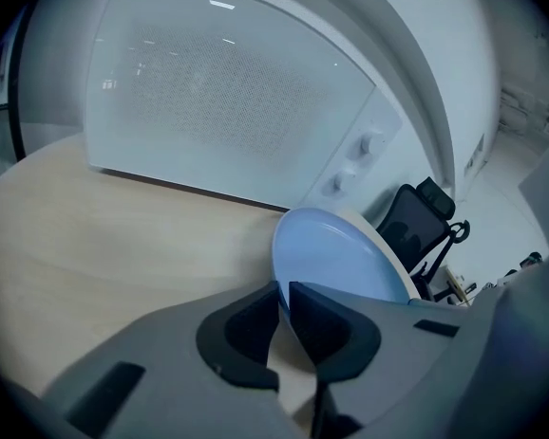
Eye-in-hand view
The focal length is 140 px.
Is it more than 10 in from the camera to the blue plate @ (336,255)?
no
Kindly provide the distance between the spot at (278,163) and the blue plate @ (336,255). Answer in a sentence.
The distance is about 6.2 in.
How far is the spot at (243,191) from where the picture was taken? Tell me briefly.
Roughly 8.2 in.
For the log: distance between the spot at (266,139) and the spot at (243,191)? Answer in a sentence.
My estimate is 3.2 in.
For this photo, is the spot at (170,155) or the spot at (281,193) closer to the camera? Tell me briefly.
Looks like the spot at (170,155).
depth from camera for the spot at (278,163)
Tell me briefly.
7.5 in or so.
